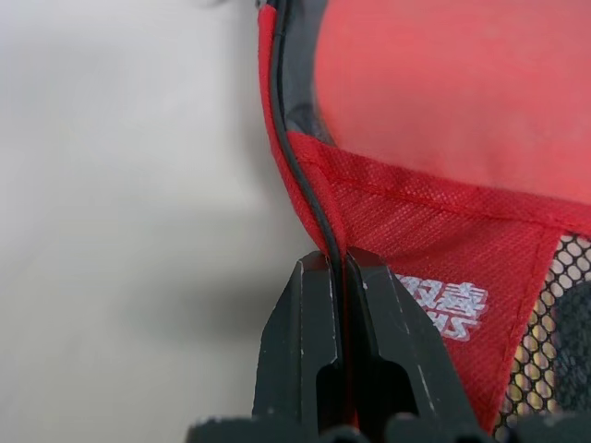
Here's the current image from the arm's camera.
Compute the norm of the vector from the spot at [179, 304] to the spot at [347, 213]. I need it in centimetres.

distance from the spot at [179, 304] to the spot at [347, 213] is roughly 5.5 cm

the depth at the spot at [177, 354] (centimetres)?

In camera coordinates, the spot at [177, 354] has a depth of 10.0 cm.

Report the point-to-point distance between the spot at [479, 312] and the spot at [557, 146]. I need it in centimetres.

The distance from the spot at [479, 312] to the spot at [557, 146] is 6.6 cm.

